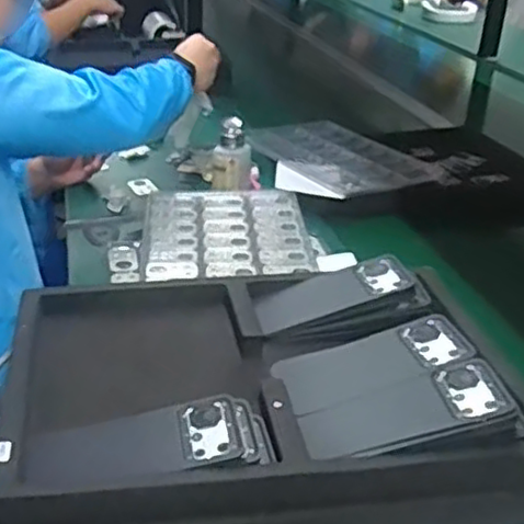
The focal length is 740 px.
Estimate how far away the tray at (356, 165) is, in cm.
131.6
